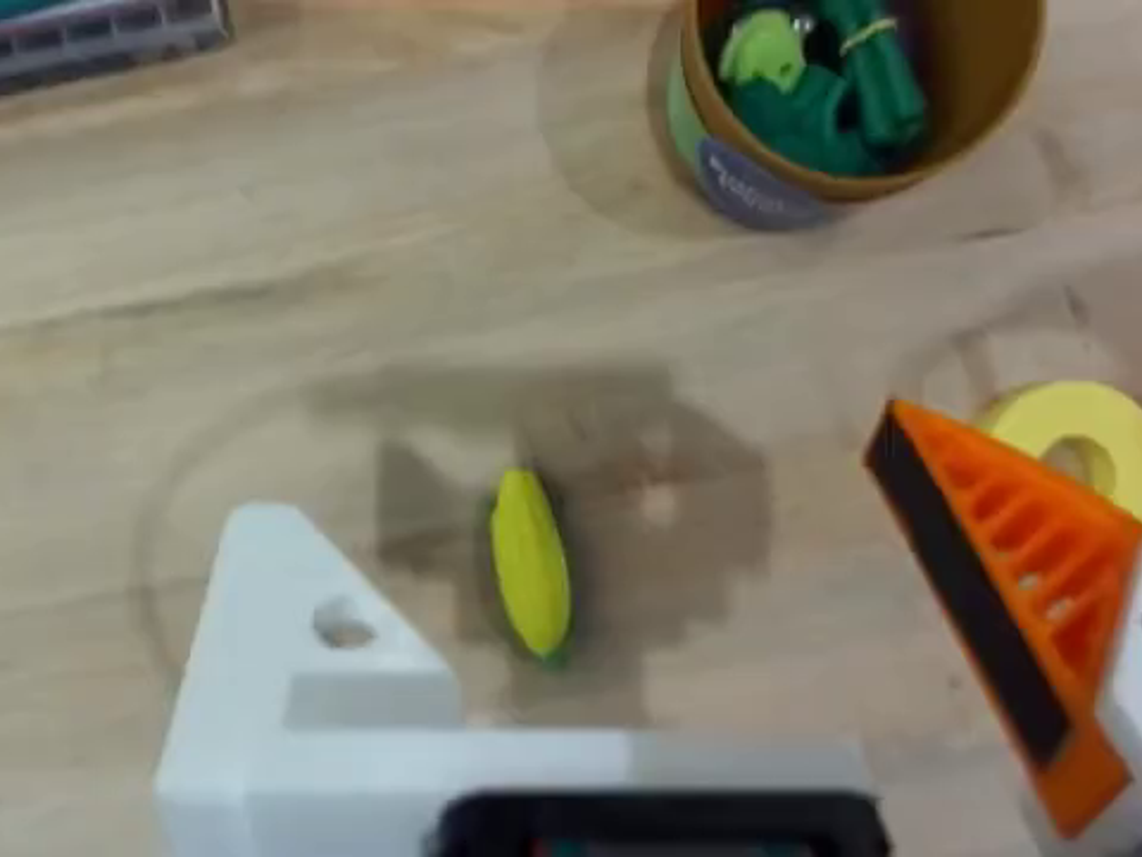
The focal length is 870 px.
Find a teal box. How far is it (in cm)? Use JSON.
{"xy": [17, 36], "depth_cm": 42.8}
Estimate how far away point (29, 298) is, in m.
0.456
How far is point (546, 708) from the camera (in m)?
0.419
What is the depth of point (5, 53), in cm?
44.2
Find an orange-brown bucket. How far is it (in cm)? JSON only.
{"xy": [848, 96], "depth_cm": 40.4}
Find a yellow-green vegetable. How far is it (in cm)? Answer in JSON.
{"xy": [529, 555], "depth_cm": 40.0}
